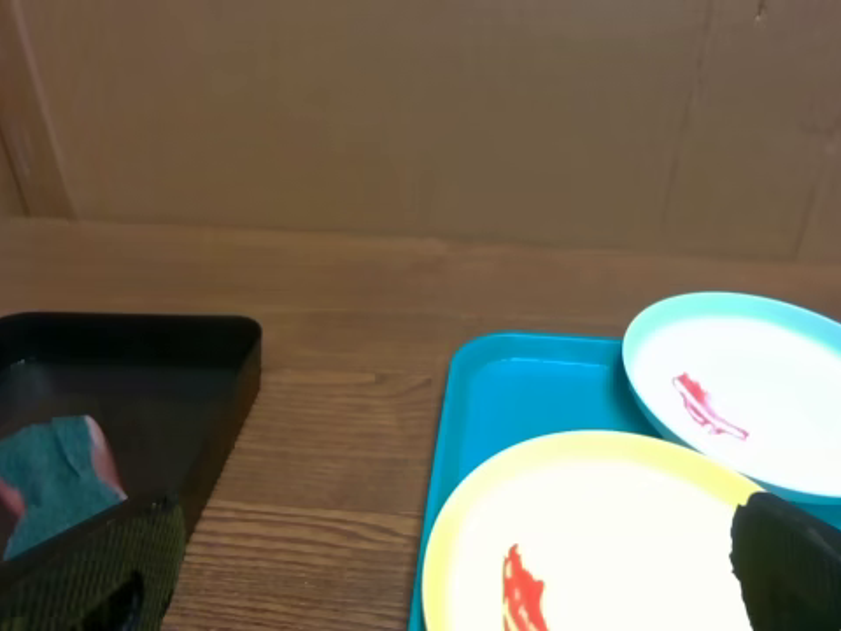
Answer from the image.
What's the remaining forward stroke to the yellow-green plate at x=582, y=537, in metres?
Estimated 0.136 metres.

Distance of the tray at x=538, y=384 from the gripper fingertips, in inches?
roughly 12.1 inches

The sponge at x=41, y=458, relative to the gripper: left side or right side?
The answer is left.

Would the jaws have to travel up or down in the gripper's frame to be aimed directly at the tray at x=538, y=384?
In the gripper frame, pointing straight at the tray at x=538, y=384 requires the gripper to move down.

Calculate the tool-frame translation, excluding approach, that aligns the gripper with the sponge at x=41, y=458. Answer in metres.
Move the gripper 0.209 metres left and 0.115 metres down.

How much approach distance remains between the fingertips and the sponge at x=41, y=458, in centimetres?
Approx. 15.0 centimetres.

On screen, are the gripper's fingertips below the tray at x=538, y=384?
Yes.

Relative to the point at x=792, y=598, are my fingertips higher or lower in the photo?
The fingertips are higher in the photo.

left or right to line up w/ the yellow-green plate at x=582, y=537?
I'm going with right.

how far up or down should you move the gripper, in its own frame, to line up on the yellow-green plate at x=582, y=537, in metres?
It's 0.152 metres down.

